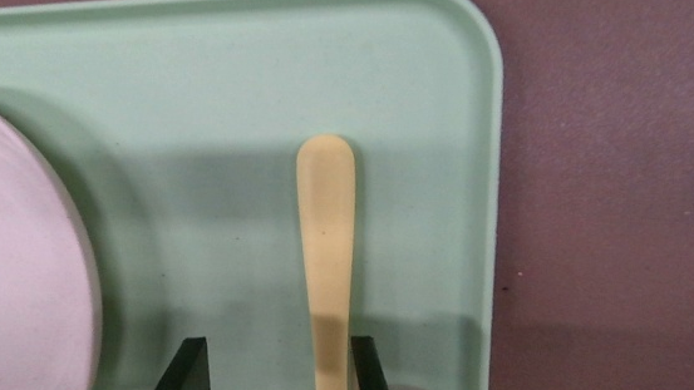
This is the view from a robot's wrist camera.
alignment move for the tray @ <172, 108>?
Left: 4.7 centimetres; up: 8.7 centimetres

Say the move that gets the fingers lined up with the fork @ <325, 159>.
Right: 1.7 centimetres; up: 6.7 centimetres

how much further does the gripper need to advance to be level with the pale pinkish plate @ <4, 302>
Approximately 6.8 centimetres

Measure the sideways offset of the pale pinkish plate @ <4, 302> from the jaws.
Left: 13.5 centimetres

